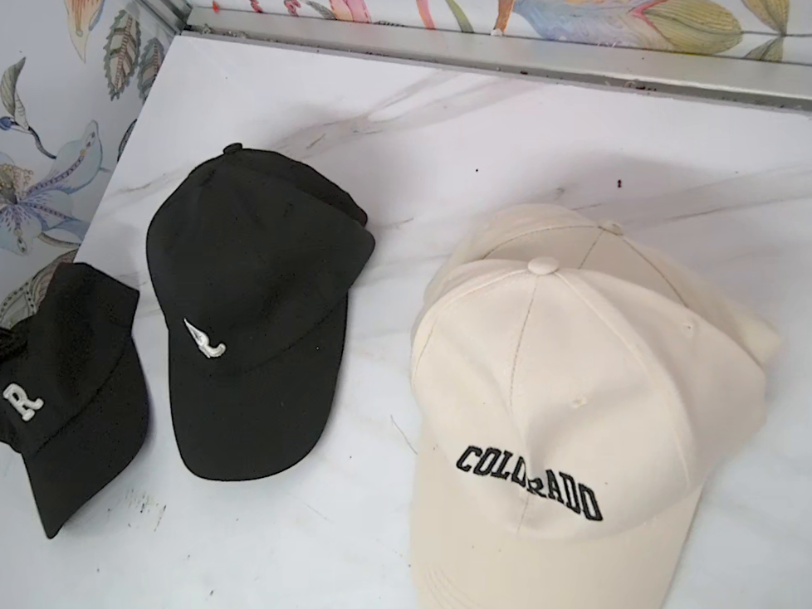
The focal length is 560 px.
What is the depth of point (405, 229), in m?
0.446
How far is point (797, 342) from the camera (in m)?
0.316
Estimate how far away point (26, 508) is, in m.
0.559
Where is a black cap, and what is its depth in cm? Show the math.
Location: (261, 246)
Edge pixels: (198, 475), (282, 156)
Apparent size = √((282 − 198)² + (475 − 156)²) = 330 px
Real size ≈ 24.1 cm
Depth = focal length × real size / apparent size = 560 × 24.1 / 330 = 40.9 cm
